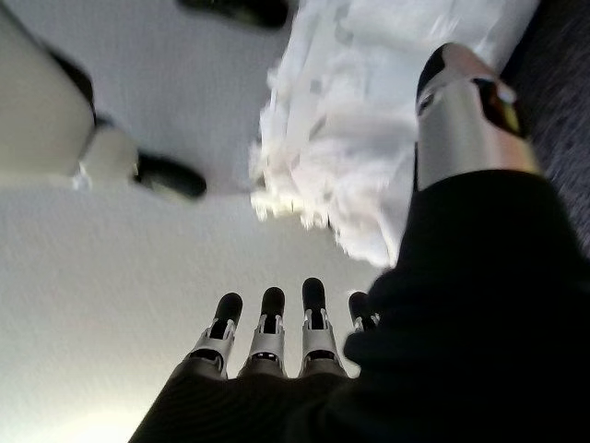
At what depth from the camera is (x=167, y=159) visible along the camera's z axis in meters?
0.424

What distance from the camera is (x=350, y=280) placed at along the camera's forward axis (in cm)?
51.5

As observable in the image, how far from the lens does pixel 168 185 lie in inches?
16.73

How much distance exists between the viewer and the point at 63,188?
1.314 ft

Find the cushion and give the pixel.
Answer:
(369, 128)
